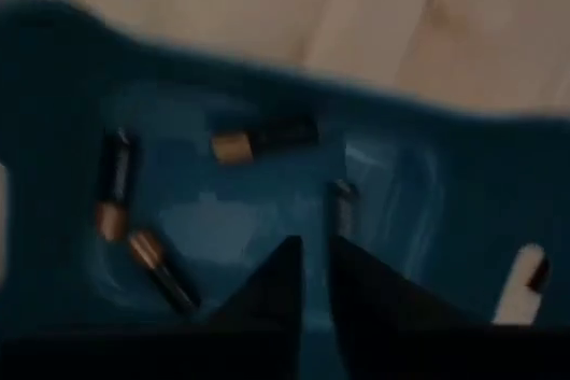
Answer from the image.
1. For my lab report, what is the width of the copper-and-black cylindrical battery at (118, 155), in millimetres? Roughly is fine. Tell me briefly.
The estimated width of the copper-and-black cylindrical battery at (118, 155) is 16 mm.
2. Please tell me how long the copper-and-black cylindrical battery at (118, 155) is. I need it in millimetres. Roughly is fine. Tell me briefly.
The maximum extent of the copper-and-black cylindrical battery at (118, 155) is roughly 54 mm.
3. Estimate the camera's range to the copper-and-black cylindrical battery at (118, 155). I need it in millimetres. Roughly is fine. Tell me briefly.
The camera sees the copper-and-black cylindrical battery at (118, 155) at a depth of 166 mm.
